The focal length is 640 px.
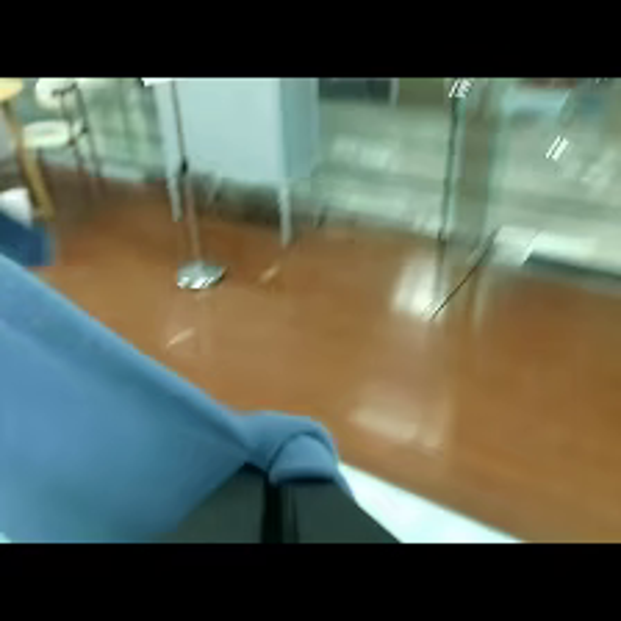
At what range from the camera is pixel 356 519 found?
0.470ft

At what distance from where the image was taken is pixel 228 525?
138mm

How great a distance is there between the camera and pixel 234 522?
141 millimetres
